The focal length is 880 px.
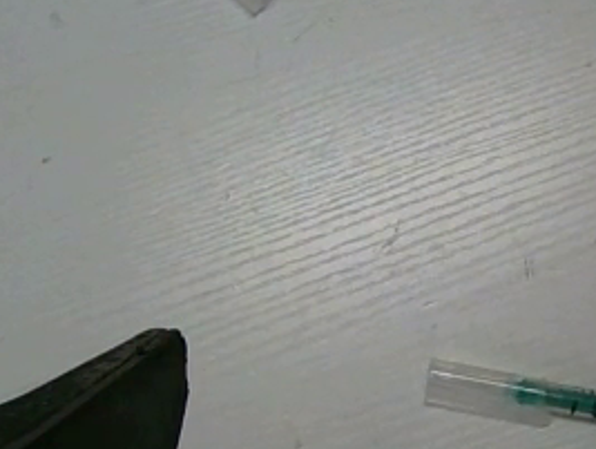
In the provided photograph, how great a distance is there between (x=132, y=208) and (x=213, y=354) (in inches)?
2.29

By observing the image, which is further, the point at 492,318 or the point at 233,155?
the point at 233,155

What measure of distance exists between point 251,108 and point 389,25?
5.8 centimetres

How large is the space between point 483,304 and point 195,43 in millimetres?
139

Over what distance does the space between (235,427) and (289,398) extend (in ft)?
0.07

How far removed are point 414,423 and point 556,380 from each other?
5.1 cm

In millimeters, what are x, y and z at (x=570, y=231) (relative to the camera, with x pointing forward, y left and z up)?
(297, -95, -2)

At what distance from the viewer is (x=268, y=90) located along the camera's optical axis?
1.049 feet

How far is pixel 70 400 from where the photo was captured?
114 millimetres

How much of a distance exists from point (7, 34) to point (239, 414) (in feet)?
0.52

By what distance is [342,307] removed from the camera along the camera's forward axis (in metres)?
0.30

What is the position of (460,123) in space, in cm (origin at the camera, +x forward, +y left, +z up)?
(30.9, -5.8, 3.6)

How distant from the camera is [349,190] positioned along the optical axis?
1.014 feet

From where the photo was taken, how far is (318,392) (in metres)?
0.30

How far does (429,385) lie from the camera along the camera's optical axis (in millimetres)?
293

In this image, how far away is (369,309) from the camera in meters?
0.30

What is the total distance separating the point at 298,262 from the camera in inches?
12.07

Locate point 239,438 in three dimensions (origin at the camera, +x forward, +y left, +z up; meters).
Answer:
(0.298, 0.019, -0.072)

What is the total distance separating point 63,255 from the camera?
12.47 inches
